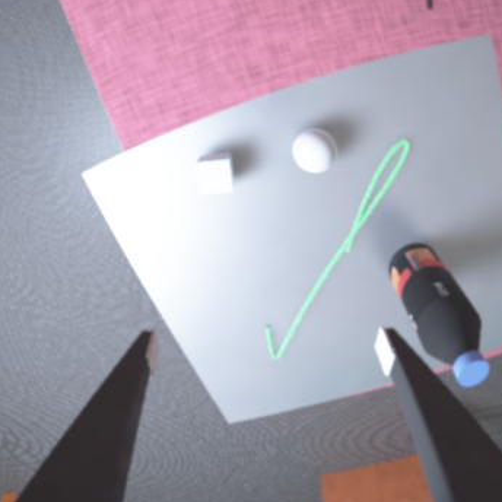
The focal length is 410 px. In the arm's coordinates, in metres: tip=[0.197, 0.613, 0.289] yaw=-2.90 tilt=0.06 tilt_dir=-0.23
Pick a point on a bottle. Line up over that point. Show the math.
Bottle: at (439, 311)
Where the gripper would land: (264, 143)
Offset right in the picture ≈ 0.163 m
Offset up in the picture ≈ -0.113 m
Picture right, in the arm's axes = (cos(yaw), sin(yaw)) = (cos(-2.90), sin(-2.90)) = (-0.971, -0.239)
Picture up, in the arm's axes = (-sin(yaw), cos(yaw)) = (0.239, -0.971)
Move = offset right * picture right + offset up * picture up = 0.163 * (-0.971, -0.239) + (-0.113) * (0.239, -0.971) = (-0.185, 0.071) m
Target = tip + move = (0.197, 0.613) + (-0.185, 0.071) = (0.012, 0.684) m
Length of the move = sqrt((-0.185)^2 + 0.071^2) = 0.198 m
Lined up before the move (within 0.02 m)? 0.198 >= 0.02, so no
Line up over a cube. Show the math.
Cube: at (215, 172)
Where the gripper would land: (264, 143)
Offset right in the picture ≈ -0.047 m
Offset up in the picture ≈ -0.021 m
Picture right, in the arm's axes = (cos(yaw), sin(yaw)) = (cos(-2.90), sin(-2.90)) = (-0.971, -0.239)
Picture up, in the arm's axes = (-sin(yaw), cos(yaw)) = (0.239, -0.971)
Move = offset right * picture right + offset up * picture up = -0.047 * (-0.971, -0.239) + (-0.021) * (0.239, -0.971) = (0.041, 0.032) m
Target = tip + move = (0.197, 0.613) + (0.041, 0.032) = (0.238, 0.645) m
Length of the move = sqrt(0.041^2 + 0.032^2) = 0.052 m
Lined up before the move (within 0.02 m)? 0.052 >= 0.02, so no
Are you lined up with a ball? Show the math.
Ball: at (315, 151)
Where the gripper would land: (264, 143)
Offset right in the picture ≈ 0.047 m
Offset up in the picture ≈ 0.004 m
Picture right, in the arm's axes = (cos(yaw), sin(yaw)) = (cos(-2.90), sin(-2.90)) = (-0.971, -0.239)
Picture up, in the arm's axes = (-sin(yaw), cos(yaw)) = (0.239, -0.971)
Move = offset right * picture right + offset up * picture up = 0.047 * (-0.971, -0.239) + 0.004 * (0.239, -0.971) = (-0.045, -0.015) m
Target = tip + move = (0.197, 0.613) + (-0.045, -0.015) = (0.152, 0.598) m
Length of the move = sqrt((-0.045)^2 + (-0.015)^2) = 0.047 m
Lined up (within 0.02 m)? 0.047 >= 0.02, so no
